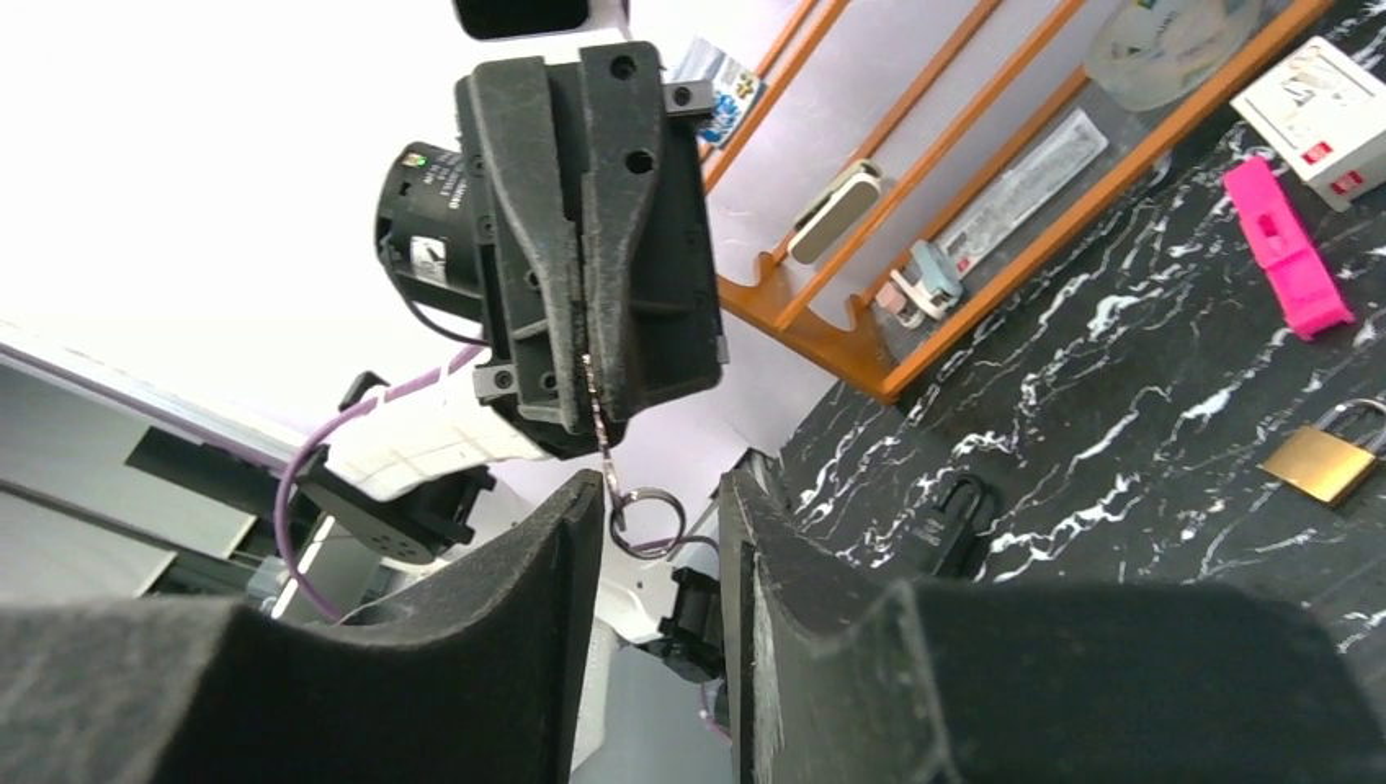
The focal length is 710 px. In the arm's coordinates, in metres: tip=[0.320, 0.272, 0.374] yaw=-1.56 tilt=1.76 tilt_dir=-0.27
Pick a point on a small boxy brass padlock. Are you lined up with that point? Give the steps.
Small boxy brass padlock: pixel (1321, 461)
Where the gripper would land if lowered straight down: (656, 482)
Error right in the image ≈ 0.094 m
Error up in the image ≈ 0.166 m
Image right, in the arm's axes = (cos(yaw), sin(yaw)) = (cos(-1.56), sin(-1.56)) = (0.011, -1.000)
Image up, in the arm's axes = (-sin(yaw), cos(yaw)) = (1.000, 0.011)
Move = error right × image right + error up × image up = 0.094 × (0.011, -1.000) + 0.166 × (1.000, 0.011) = (0.167, -0.092) m
Target = tip + move = (0.320, 0.272) + (0.167, -0.092) = (0.487, 0.180) m
Distance to move = √(0.167² + (-0.092)²) = 0.191 m
Lined up (within 0.02 m)? 0.191 ≥ 0.02, so no
